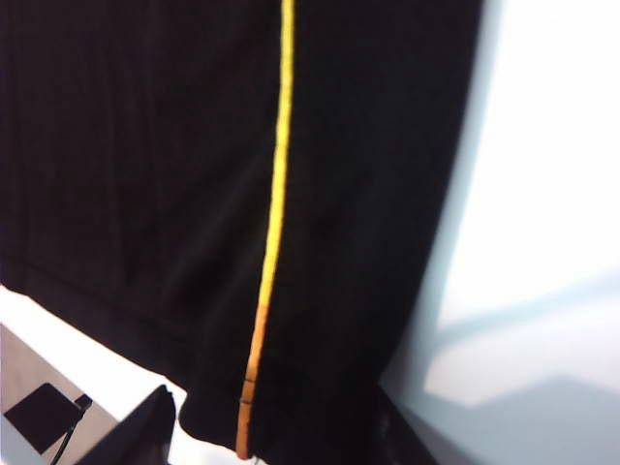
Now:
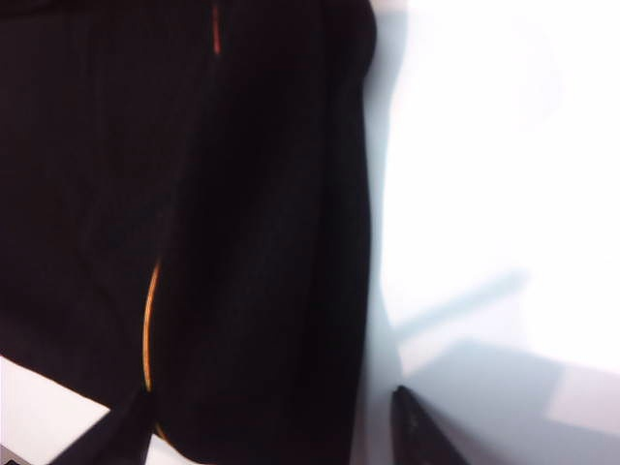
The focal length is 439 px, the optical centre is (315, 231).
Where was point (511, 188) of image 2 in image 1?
out of view
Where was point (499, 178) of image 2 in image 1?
out of view
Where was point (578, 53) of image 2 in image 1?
out of view
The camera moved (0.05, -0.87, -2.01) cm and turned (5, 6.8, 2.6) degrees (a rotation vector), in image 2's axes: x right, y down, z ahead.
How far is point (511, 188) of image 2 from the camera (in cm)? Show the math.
Match in image 1: out of view, so can't triangulate
Depth ≈ 9.2 cm
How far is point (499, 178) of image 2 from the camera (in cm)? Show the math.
Match in image 1: out of view, so can't triangulate
Depth ≈ 9.3 cm
